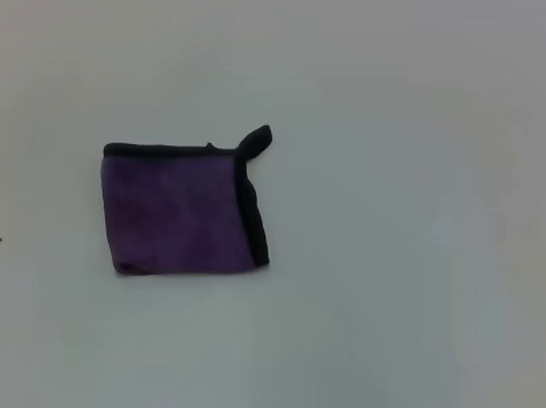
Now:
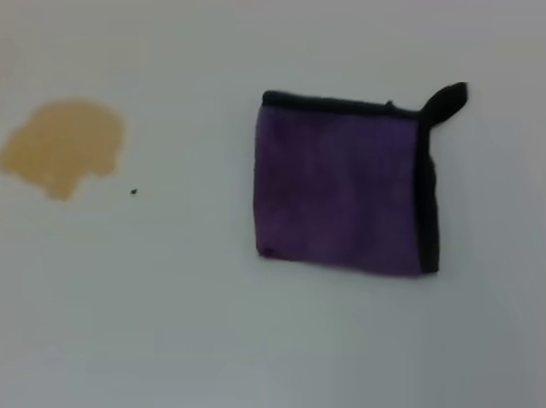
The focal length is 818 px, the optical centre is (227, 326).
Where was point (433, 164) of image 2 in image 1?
[252, 187]
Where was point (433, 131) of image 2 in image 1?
[248, 163]
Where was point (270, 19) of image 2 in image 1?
[101, 99]
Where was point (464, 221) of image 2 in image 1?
[284, 226]
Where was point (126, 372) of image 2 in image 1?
[10, 383]
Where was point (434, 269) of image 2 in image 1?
[266, 262]
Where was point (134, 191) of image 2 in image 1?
out of view
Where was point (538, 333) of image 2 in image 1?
[358, 299]
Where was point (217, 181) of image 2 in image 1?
[74, 221]
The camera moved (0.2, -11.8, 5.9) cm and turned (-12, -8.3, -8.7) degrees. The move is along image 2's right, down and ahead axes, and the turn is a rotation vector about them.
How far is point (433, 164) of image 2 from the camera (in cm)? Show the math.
In image 1: (252, 187)
Lens distortion: small
Without the rotation = (252, 187) rotated by (12, 8.3, 8.7) degrees = (413, 13)
Shift in y = 13 − 164 = -151 px
Pixels from centre = 13 − 326 = -313 px
Depth = (focal length × move down − pixels from centre × move ahead) / shift = (818 × (-11.8) − (-313) × 5.9) / (-151) = (-9652.4 − (-1846.7)) / (-151) = -7805.7 / (-151) = 51.7 cm
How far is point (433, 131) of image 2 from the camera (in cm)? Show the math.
In image 1: (248, 163)
Lens distortion: small
Without the rotation = (248, 163) rotated by (12, 8.3, 8.7) degrees = (414, -15)
Shift in y = -15 − 131 = -146 px
Pixels from centre = -15 − 326 = -341 px
Depth = (focal length × move down − pixels from centre × move ahead) / shift = (818 × (-11.8) − (-341) × 5.9) / (-146) = (-9652.4 − (-2011.9)) / (-146) = -7640.5 / (-146) = 52.3 cm
